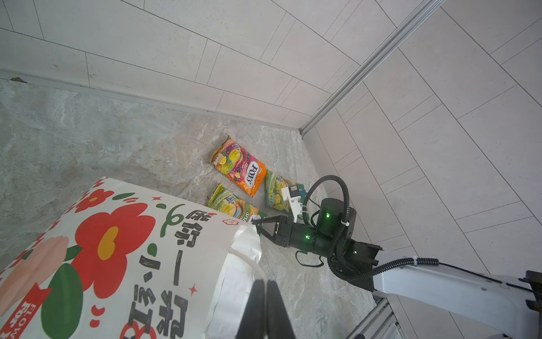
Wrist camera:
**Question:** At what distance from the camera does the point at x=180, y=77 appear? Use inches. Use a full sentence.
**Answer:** The distance from the camera to the point at x=180, y=77 is 20.8 inches.

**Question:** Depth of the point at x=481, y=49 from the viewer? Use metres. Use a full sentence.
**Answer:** The camera sees the point at x=481, y=49 at a depth of 0.518 metres.

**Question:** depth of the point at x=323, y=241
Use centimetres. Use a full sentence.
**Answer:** The camera sees the point at x=323, y=241 at a depth of 41.9 centimetres.

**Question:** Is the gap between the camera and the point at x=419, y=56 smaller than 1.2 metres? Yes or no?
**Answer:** Yes

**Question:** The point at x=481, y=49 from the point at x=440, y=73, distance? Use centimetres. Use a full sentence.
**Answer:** The point at x=440, y=73 lies at a distance from the point at x=481, y=49 of about 8.6 centimetres.

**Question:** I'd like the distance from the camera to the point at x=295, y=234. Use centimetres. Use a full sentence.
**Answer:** The depth of the point at x=295, y=234 is 43.9 centimetres.

